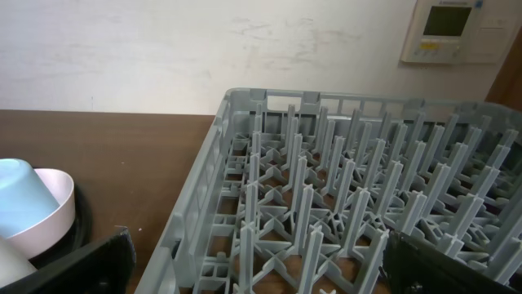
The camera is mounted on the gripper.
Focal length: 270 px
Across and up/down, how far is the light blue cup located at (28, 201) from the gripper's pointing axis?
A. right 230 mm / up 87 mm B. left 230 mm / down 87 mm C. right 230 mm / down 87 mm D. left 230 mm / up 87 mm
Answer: B
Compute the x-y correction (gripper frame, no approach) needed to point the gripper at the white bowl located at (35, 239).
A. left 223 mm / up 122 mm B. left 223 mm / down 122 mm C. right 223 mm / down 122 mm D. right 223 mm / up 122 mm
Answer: B
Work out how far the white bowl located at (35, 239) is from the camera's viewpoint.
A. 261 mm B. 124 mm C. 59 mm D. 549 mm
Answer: A
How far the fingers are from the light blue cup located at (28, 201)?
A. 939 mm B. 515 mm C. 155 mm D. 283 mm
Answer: D
